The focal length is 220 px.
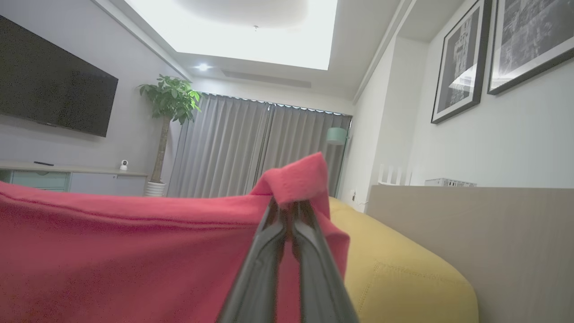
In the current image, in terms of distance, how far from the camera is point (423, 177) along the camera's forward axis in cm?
148.7

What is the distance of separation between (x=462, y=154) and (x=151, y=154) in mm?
3863

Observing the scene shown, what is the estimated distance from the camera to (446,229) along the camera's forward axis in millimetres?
732

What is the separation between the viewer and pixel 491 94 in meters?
0.963

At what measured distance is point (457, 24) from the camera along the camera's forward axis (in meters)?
1.326

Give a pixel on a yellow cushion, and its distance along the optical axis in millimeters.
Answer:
(403, 269), 518 millimeters

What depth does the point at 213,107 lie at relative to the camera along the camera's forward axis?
407.8 cm

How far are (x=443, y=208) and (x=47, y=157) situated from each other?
3.211m

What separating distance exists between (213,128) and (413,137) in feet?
10.982

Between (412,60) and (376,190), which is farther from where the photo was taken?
(412,60)

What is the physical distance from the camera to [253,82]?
3961mm

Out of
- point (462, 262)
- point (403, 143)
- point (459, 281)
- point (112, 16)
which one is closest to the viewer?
point (459, 281)

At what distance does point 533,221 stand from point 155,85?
4062 mm

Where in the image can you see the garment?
(296, 184)

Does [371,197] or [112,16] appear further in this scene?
[112,16]

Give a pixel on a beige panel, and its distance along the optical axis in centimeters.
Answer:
(493, 233), 53.8 centimeters

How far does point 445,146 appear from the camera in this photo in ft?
4.234

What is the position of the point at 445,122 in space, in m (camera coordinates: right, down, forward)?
(0.978, -0.350, 1.341)

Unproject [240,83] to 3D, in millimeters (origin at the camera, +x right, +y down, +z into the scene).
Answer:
(-841, -1735, 3989)

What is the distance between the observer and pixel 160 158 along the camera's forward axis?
3.335 meters
